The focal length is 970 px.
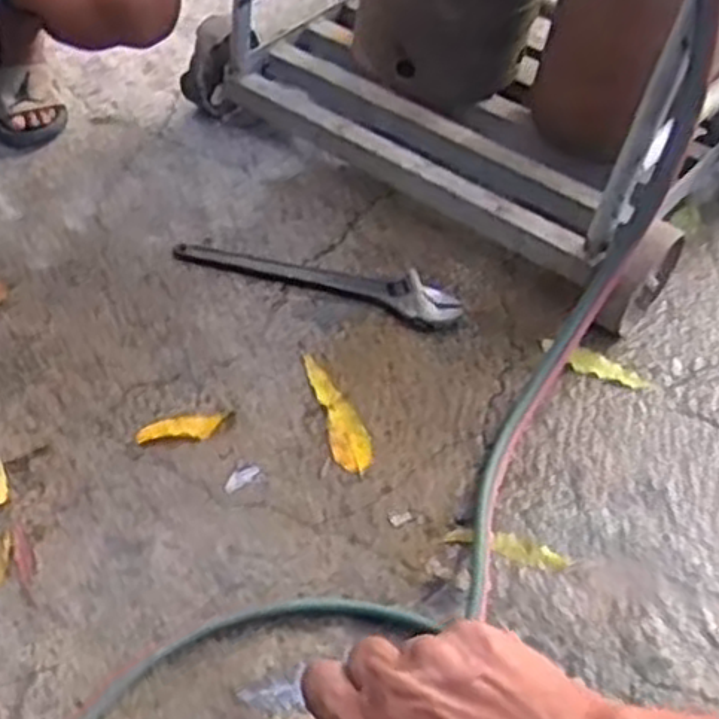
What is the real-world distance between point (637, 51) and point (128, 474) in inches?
27.79

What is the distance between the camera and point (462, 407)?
115.6cm

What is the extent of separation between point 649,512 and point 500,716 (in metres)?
0.736

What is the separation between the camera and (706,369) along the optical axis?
48.73 inches

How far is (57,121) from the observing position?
1.398 m

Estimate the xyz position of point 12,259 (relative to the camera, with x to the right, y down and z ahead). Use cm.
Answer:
(-44.8, -13.0, 121.7)

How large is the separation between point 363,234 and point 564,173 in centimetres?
26.2

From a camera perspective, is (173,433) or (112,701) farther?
(173,433)

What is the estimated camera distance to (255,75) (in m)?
1.416

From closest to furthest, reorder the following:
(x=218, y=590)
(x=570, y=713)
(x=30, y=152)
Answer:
(x=570, y=713) → (x=218, y=590) → (x=30, y=152)

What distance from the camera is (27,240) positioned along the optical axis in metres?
1.241

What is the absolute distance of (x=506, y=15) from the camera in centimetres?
131.5

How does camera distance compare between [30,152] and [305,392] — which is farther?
[30,152]

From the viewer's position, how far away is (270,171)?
139.7 cm

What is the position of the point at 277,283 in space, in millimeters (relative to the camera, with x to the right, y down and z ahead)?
(-108, -95, 1254)

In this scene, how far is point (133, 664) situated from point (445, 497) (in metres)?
0.377

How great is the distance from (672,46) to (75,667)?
827mm

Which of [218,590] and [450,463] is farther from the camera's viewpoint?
[450,463]

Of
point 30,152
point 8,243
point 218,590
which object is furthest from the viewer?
point 30,152

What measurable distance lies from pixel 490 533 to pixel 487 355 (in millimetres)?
261

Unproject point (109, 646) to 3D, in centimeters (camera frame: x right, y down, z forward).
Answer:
(-23.5, 27.1, 87.9)

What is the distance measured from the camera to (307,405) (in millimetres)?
1115

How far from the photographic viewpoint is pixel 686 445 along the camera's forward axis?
3.785ft
